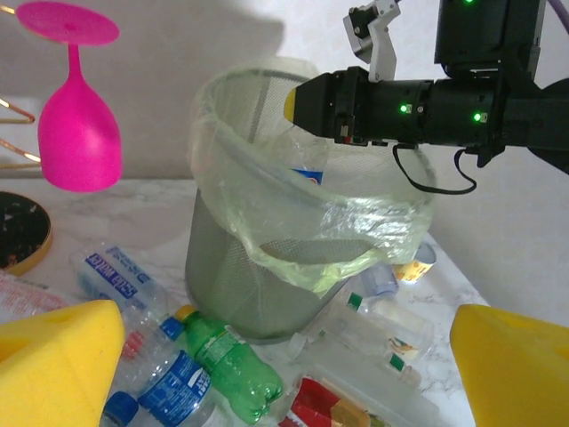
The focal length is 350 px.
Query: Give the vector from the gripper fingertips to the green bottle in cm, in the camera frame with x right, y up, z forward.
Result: [-4.7, -15.4, 28.9]
